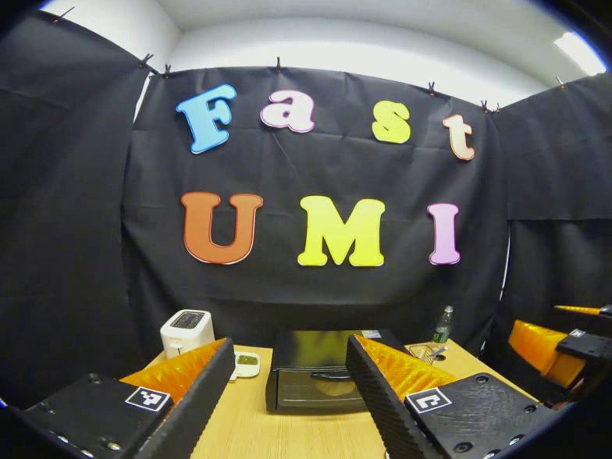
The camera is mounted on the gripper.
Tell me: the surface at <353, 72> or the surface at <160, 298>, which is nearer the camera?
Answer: Looks like the surface at <160, 298>.
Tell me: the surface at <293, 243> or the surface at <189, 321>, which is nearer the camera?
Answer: Looks like the surface at <189, 321>.
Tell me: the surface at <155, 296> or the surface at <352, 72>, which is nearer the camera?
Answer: Looks like the surface at <155, 296>.
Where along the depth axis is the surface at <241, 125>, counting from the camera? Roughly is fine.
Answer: 91 cm from the camera.
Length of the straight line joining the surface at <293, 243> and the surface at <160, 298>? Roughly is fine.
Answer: Straight line: 59 cm.
